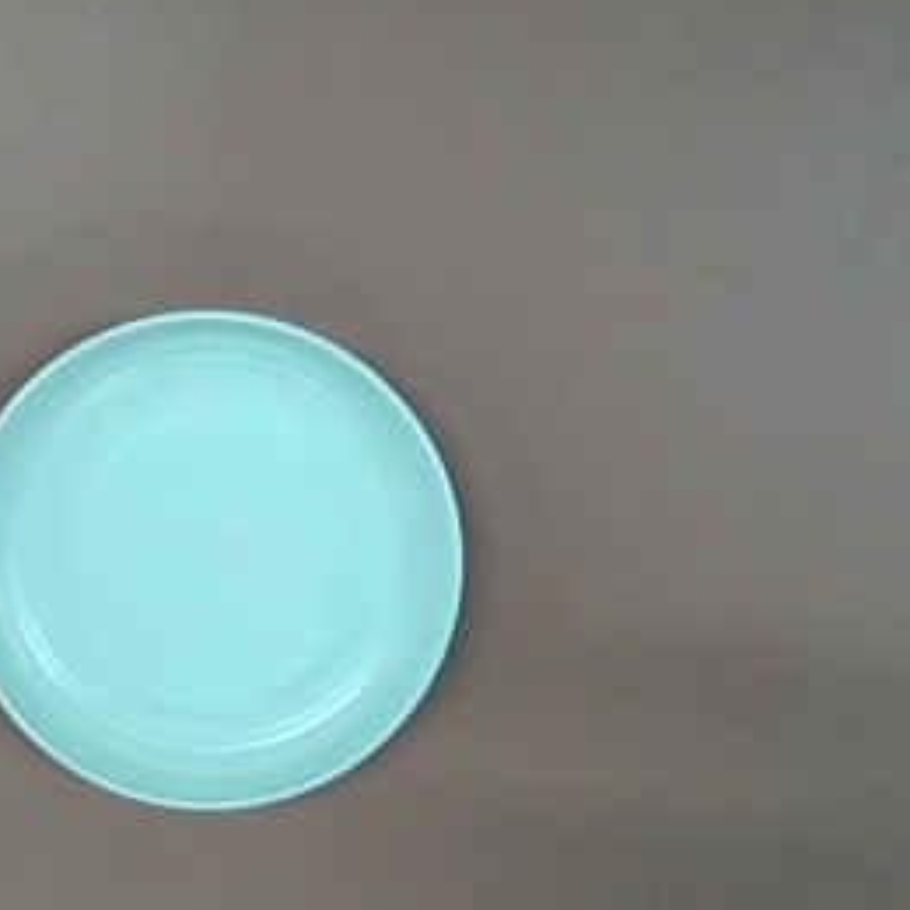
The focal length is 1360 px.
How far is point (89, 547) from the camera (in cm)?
54.9
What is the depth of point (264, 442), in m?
0.54
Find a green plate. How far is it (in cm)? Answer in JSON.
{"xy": [204, 561], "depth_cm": 55.0}
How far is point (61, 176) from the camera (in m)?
0.53
